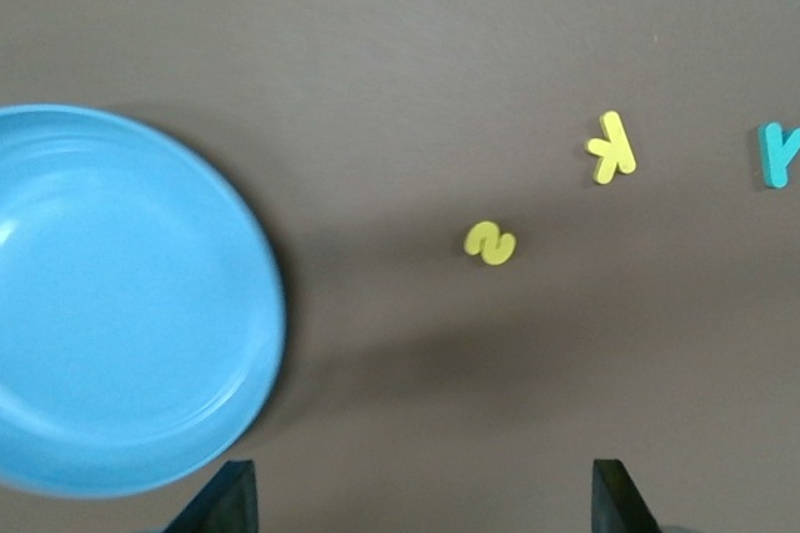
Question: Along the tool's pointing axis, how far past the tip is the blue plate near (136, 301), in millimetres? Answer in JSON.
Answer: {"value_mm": 131}

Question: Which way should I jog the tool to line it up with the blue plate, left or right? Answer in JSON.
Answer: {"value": "left"}

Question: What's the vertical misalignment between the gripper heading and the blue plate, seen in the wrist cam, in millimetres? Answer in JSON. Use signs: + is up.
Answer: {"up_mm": 28}

